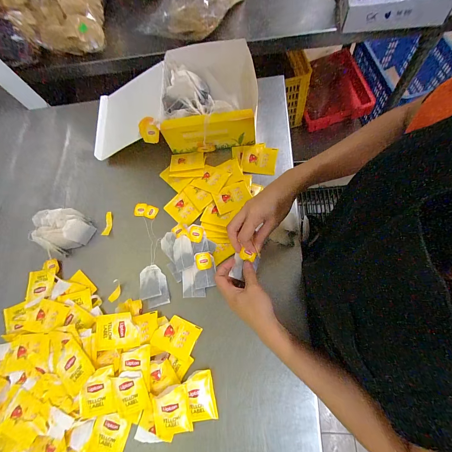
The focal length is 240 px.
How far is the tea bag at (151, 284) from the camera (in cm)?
43.7
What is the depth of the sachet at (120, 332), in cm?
39.4
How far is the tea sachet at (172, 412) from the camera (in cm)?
36.4
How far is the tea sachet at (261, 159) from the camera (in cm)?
48.1
